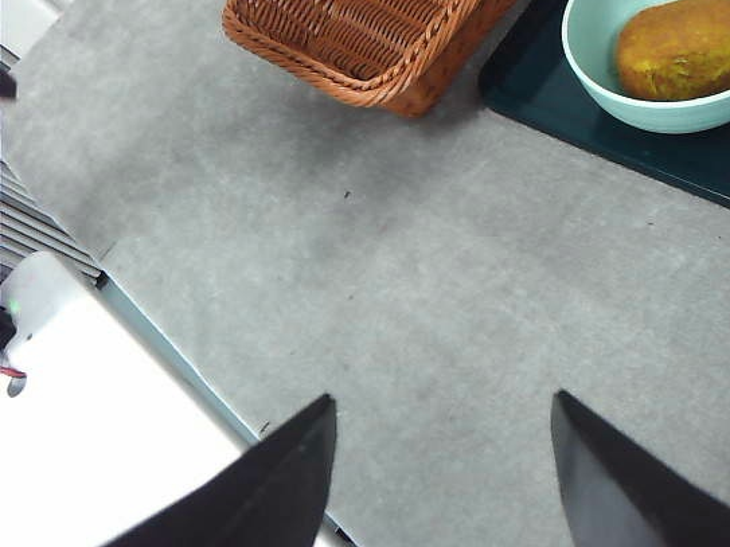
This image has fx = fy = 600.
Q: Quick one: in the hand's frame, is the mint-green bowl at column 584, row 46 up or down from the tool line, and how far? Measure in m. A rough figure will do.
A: up: 0.06
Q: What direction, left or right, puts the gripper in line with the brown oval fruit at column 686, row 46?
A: right
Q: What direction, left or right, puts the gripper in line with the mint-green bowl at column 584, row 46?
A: right
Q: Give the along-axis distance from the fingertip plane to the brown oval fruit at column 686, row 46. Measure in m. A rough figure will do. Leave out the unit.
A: 0.22
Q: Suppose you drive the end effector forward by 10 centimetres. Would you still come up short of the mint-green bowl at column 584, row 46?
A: yes
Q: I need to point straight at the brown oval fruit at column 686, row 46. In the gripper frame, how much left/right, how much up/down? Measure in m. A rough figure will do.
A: right: 0.12, up: 0.06
